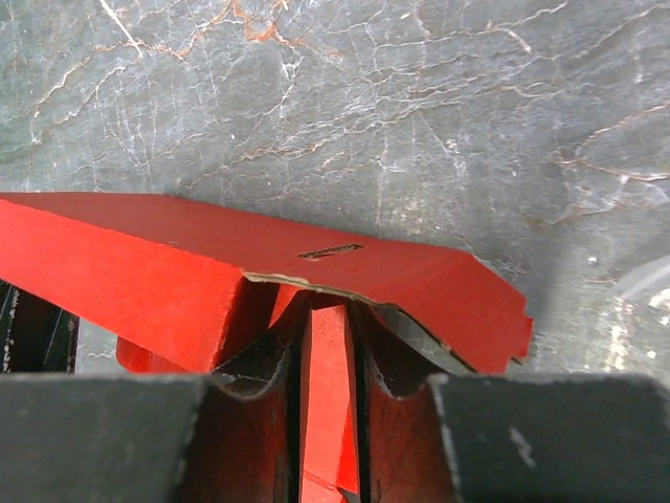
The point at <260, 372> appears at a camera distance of 80 millimetres.
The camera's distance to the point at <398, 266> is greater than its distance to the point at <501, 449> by 80 millimetres.
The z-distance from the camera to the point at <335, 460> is 162 millimetres.
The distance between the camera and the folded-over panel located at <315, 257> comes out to 111 millimetres.
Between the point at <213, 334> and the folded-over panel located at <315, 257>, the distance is 34 millimetres.
